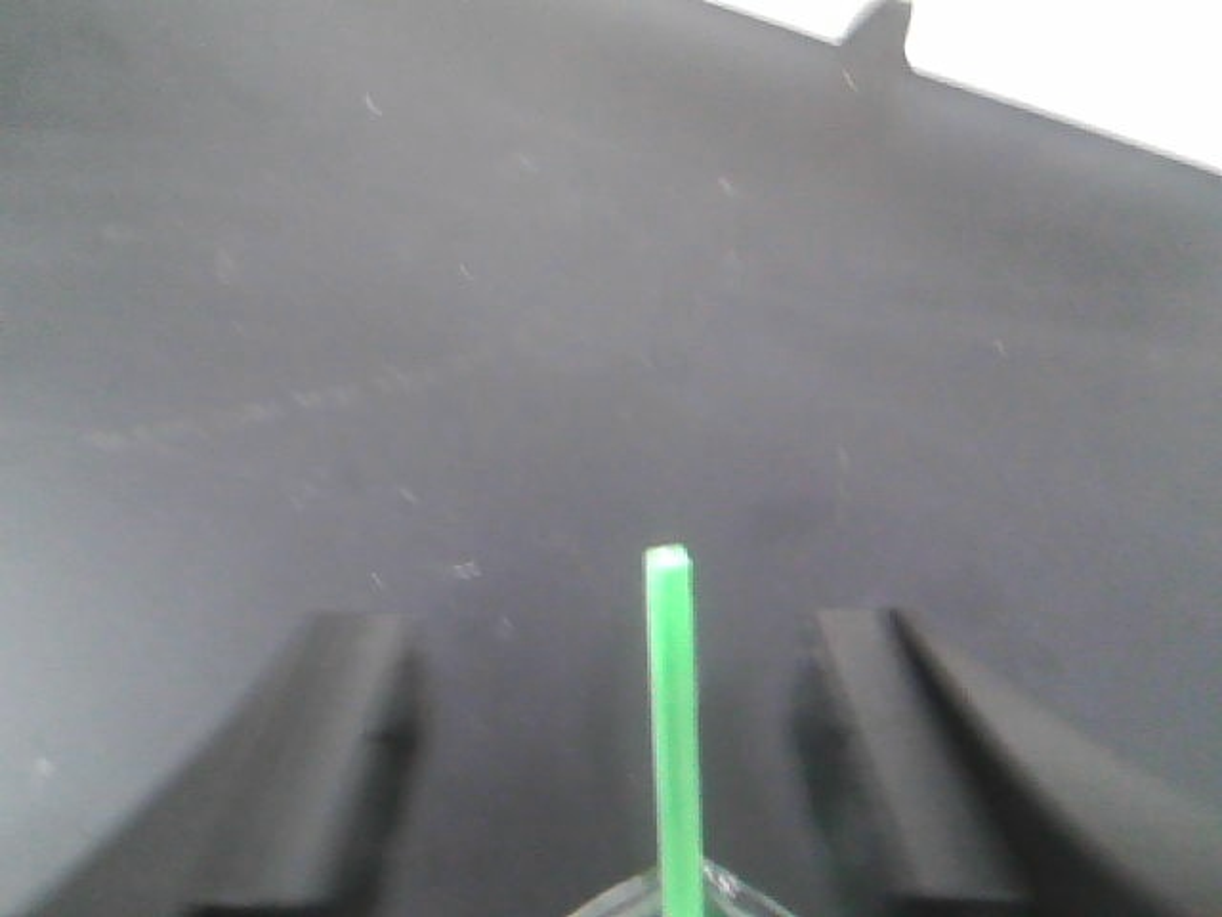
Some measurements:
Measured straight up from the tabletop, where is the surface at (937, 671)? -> Approximately 109 millimetres
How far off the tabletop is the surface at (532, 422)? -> Approximately 0 millimetres
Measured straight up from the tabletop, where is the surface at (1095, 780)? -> Approximately 121 millimetres
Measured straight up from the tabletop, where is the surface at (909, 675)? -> Approximately 105 millimetres
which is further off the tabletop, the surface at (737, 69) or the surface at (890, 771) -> The surface at (890, 771)
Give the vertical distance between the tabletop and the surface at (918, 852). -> Approximately 119 millimetres
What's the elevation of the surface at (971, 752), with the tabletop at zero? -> Approximately 111 millimetres
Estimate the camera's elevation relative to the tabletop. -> Approximately 200 millimetres
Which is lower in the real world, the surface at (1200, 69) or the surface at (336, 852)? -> The surface at (1200, 69)
